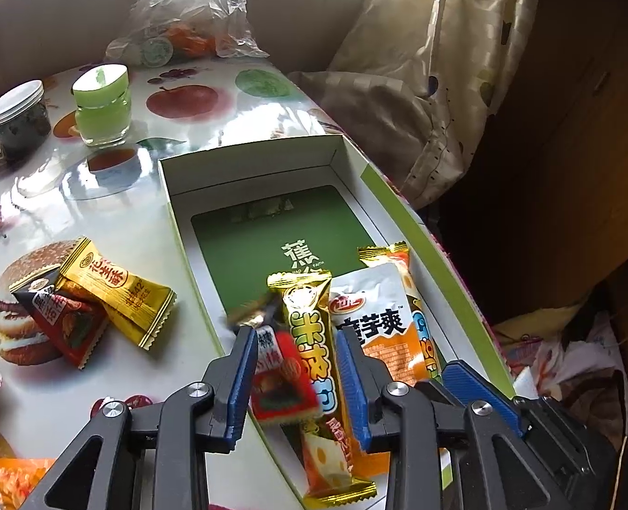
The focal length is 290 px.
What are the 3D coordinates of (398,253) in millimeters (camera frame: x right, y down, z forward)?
(57, -1, 189)

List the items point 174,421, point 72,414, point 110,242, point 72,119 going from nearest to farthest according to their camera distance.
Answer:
point 174,421
point 72,414
point 110,242
point 72,119

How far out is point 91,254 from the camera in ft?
0.430

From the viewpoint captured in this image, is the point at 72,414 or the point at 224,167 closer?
the point at 72,414

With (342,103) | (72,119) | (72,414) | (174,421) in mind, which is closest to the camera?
(174,421)

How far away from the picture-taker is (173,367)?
129mm

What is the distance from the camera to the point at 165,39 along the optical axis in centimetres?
27.3

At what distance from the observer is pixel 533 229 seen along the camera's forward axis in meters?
0.625

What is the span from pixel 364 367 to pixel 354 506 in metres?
0.103

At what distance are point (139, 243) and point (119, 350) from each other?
0.232ft

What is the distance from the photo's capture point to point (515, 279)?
70.8cm

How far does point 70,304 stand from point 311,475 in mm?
152

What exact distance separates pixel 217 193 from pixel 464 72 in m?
0.528

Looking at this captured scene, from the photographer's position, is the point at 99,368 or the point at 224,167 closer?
the point at 99,368

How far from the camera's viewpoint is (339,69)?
533 mm

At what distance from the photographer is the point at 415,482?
44 millimetres

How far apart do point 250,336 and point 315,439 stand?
59mm

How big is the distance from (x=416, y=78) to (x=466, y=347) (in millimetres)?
550

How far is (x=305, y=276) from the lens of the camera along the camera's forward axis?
0.165 meters

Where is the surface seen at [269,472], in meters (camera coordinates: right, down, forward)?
(-0.021, 0.111, 0.115)

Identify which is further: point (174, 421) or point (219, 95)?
point (219, 95)

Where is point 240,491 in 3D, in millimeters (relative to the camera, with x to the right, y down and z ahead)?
(-35, 120, 105)

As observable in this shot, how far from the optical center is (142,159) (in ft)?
0.650
